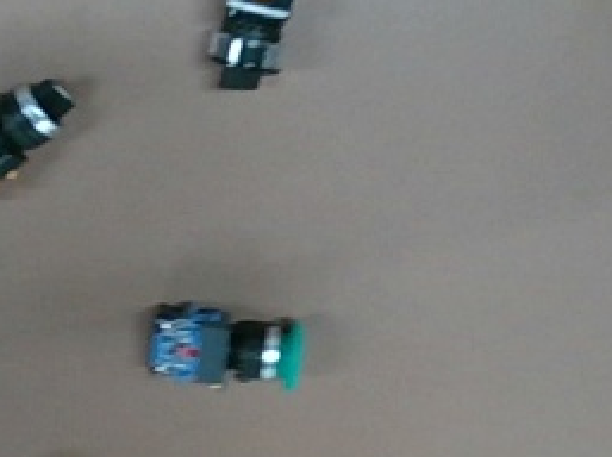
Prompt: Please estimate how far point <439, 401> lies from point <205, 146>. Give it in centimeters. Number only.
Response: 19.4

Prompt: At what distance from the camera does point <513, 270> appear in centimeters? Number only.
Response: 50.1

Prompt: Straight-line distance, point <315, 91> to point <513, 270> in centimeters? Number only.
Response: 14.2

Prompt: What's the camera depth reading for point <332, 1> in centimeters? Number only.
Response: 45.5

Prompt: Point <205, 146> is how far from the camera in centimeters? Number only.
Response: 47.0

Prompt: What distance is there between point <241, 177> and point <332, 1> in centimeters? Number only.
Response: 9.5

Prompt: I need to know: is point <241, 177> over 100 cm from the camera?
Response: No

